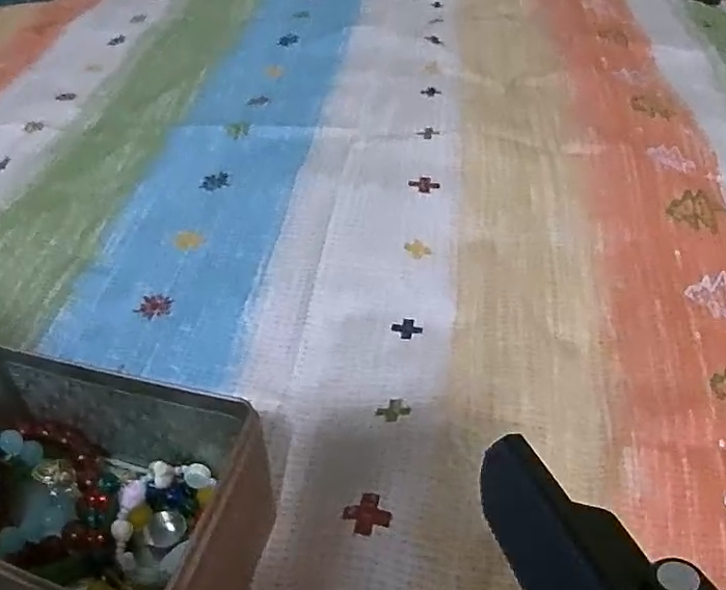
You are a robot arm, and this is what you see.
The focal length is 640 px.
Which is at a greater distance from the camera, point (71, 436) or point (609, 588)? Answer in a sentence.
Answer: The farther one is point (71, 436).
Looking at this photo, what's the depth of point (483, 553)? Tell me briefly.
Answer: 23.7cm from the camera.
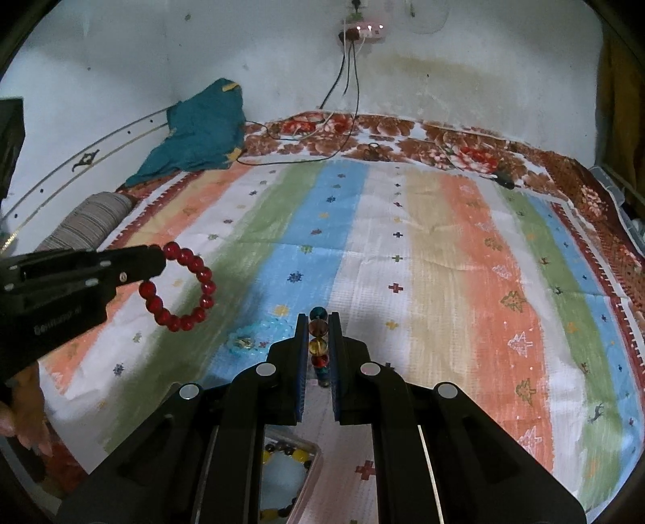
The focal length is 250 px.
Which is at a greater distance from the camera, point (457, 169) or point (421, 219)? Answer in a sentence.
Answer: The farther one is point (457, 169).
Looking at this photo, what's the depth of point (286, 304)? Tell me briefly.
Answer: 32.3cm from the camera.
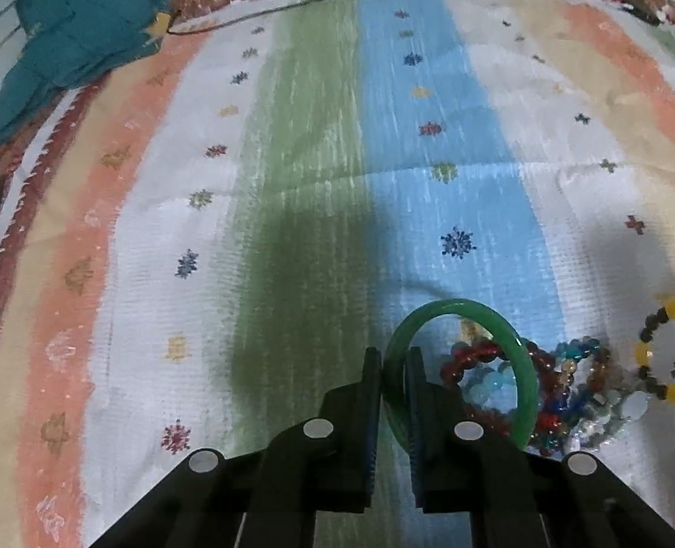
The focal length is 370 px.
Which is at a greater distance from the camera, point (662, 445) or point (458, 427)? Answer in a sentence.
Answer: The farther one is point (662, 445).
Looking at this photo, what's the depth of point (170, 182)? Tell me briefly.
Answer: 29.4cm from the camera.
